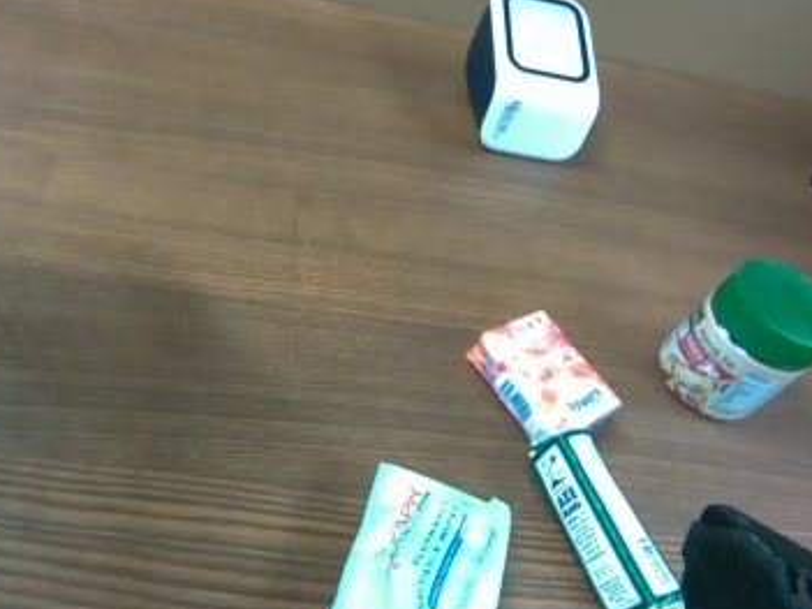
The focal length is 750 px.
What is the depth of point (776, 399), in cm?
49.7
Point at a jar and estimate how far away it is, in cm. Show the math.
Location: (766, 325)
Edge pixels: (711, 296), (785, 385)
Span in the image = sqrt((785 - 711)**2 + (385 - 296)**2) = 116 px
True span ~ 6.5 cm
Depth = focal length * true span / span in the image = 750 * 6.5 / 116 = 42.0 cm
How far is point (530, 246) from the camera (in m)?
0.544
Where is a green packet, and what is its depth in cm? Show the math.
Location: (632, 580)
Edge pixels: (574, 548), (636, 517)
Span in the image = sqrt((636 - 574)**2 + (548 - 517)**2) = 69 px
True span ~ 3.4 cm
Depth = focal length * true span / span in the image = 750 * 3.4 / 69 = 37.0 cm
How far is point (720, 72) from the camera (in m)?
0.776
